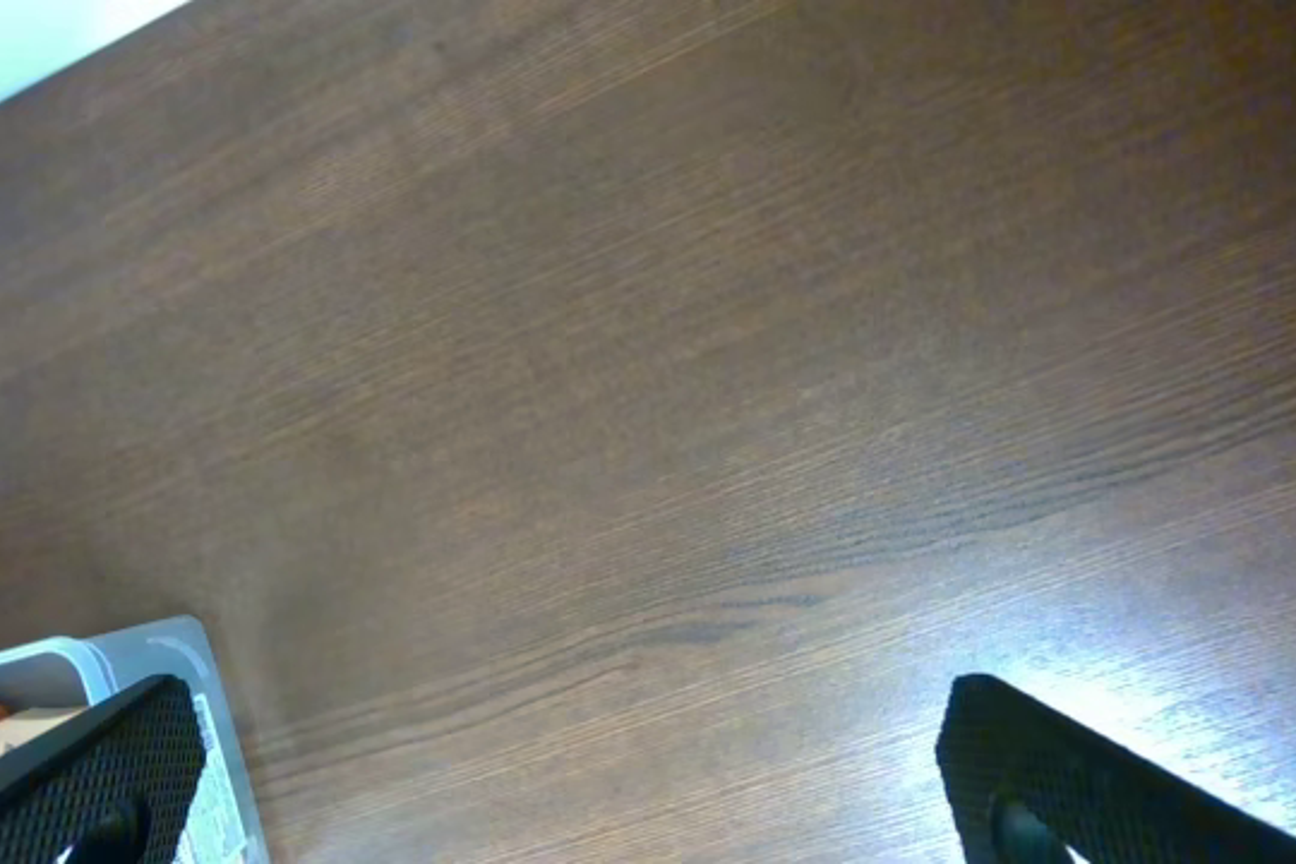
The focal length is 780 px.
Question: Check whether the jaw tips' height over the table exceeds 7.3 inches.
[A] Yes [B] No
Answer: [A]

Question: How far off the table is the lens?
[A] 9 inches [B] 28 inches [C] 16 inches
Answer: [C]

